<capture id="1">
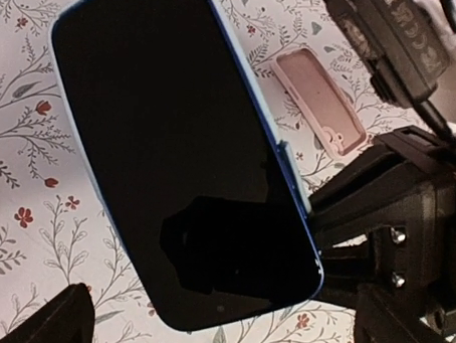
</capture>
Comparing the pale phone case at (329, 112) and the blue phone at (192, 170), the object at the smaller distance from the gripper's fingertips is the blue phone.
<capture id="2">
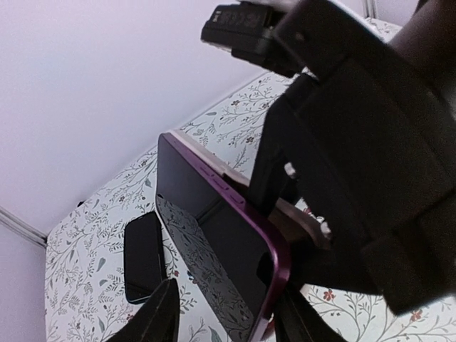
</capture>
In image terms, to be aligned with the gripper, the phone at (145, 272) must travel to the right.
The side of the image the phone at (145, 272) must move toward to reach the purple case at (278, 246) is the right.
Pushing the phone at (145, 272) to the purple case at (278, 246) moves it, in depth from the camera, closer
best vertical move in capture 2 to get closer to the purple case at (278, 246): up
